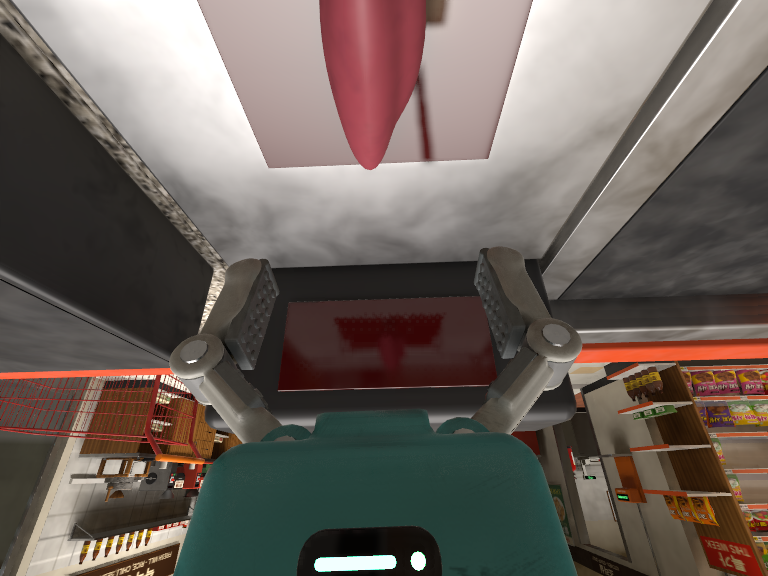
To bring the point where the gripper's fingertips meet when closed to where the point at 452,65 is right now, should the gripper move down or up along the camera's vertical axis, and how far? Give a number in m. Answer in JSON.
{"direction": "up", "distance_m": 0.117}

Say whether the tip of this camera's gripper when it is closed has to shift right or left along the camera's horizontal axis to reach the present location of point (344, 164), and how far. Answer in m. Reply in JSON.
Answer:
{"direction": "left", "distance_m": 0.026}

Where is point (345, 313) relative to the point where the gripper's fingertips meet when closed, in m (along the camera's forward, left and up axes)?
(0.227, 0.036, -0.032)

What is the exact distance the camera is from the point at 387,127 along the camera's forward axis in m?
0.18

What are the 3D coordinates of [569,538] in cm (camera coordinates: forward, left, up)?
(565.5, -304.0, -410.5)

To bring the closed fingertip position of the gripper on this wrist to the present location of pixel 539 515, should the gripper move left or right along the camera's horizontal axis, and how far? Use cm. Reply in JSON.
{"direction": "right", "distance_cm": 2.5}

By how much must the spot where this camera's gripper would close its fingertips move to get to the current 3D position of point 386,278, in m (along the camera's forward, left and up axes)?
(0.247, -0.006, 0.003)

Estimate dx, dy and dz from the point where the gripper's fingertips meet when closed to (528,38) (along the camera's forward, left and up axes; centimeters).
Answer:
(6.1, -7.9, 12.4)

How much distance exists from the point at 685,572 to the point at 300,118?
17.190 ft

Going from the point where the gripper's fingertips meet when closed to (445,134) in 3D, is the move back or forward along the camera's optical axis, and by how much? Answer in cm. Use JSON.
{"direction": "forward", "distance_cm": 11.0}

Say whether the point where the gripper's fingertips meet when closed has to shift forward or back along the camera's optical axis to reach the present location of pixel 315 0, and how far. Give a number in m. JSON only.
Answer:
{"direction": "forward", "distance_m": 0.044}

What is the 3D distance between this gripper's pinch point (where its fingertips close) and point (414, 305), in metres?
0.23

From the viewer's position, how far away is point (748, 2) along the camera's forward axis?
0.552 feet

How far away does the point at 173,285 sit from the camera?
0.34 meters

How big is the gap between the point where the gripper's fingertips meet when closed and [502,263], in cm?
4.2

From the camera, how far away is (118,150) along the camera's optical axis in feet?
0.89

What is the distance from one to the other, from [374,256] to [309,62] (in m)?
0.20

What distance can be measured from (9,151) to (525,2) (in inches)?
11.49

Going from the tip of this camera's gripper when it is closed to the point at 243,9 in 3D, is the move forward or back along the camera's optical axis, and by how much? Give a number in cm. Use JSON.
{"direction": "forward", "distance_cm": 4.7}

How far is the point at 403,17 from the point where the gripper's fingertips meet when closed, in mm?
107
